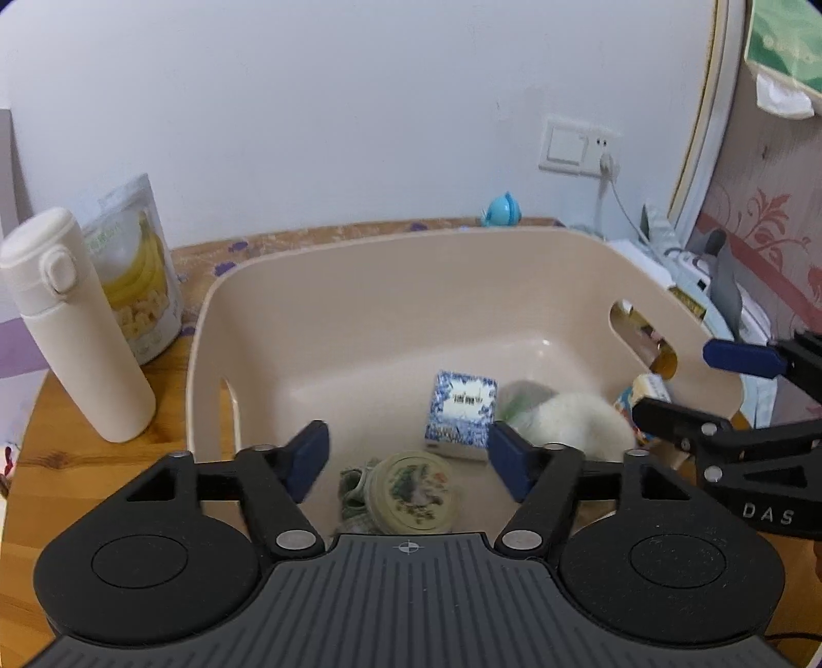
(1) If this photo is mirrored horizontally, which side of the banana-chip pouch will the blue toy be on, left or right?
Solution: Left
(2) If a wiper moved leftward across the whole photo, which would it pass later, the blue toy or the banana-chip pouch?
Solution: The banana-chip pouch
